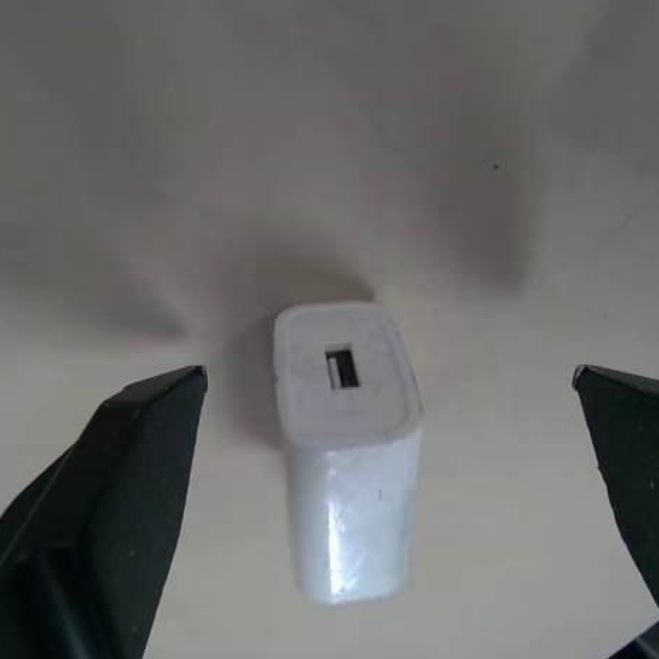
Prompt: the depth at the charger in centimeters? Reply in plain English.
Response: The camera is separated from the charger by 9.0 centimetres.

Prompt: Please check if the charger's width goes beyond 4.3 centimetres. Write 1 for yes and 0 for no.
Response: 0

